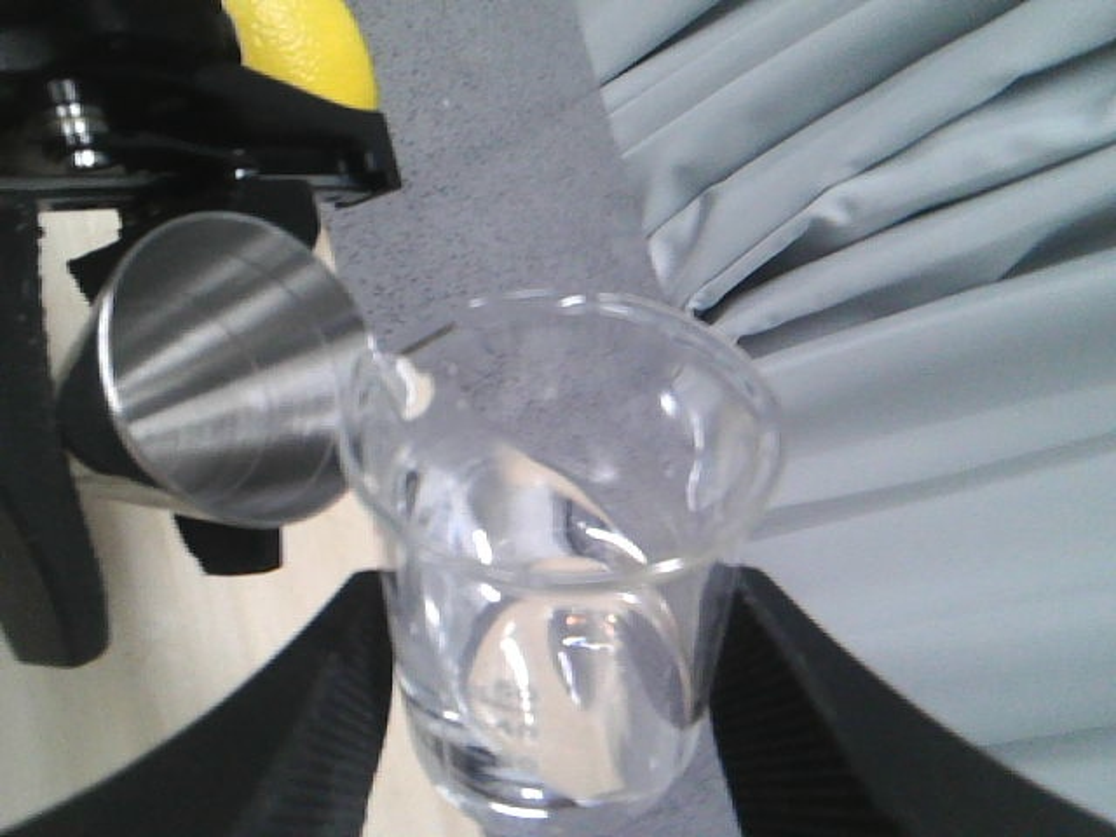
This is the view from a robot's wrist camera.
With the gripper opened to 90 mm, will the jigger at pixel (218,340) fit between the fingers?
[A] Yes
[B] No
[A]
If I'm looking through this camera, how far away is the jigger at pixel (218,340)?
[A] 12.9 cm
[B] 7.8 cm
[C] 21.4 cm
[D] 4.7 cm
[A]
